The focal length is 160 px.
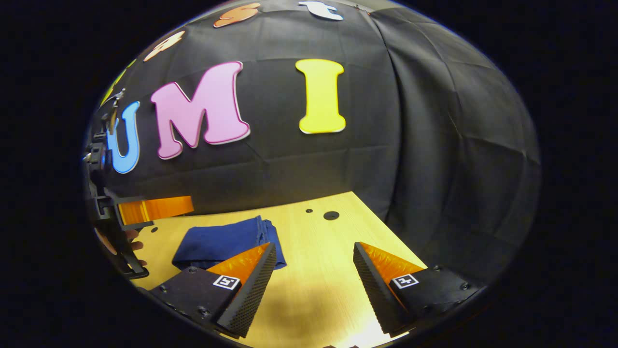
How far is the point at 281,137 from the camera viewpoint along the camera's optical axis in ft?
1.545

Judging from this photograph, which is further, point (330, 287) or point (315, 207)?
point (315, 207)

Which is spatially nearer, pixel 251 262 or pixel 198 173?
pixel 251 262

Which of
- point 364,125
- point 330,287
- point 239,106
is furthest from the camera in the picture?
point 364,125

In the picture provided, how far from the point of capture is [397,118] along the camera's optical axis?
547mm

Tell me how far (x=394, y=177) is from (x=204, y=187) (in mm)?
832

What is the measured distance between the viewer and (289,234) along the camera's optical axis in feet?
1.481

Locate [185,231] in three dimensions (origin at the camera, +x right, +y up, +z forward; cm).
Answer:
(-52.7, -25.8, 45.5)

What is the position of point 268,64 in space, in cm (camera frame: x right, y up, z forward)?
(-13.2, 40.7, 35.0)

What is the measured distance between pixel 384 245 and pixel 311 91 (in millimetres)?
564

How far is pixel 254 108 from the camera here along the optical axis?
1.336 ft

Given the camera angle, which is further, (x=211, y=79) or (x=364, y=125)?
(x=364, y=125)

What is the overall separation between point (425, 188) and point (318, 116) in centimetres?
54.2

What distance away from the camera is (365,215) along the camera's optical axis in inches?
19.19

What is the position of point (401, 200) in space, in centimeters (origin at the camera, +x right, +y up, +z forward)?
(44.0, -12.5, 64.3)

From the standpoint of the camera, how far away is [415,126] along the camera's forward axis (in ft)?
1.650

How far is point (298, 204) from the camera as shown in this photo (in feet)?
1.999

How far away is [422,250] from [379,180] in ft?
1.598

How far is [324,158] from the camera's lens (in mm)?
546

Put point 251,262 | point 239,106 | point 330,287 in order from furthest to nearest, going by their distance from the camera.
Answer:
point 239,106
point 330,287
point 251,262

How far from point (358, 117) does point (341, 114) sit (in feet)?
0.229

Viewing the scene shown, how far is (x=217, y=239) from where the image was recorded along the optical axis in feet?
1.298

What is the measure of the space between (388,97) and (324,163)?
1.398ft
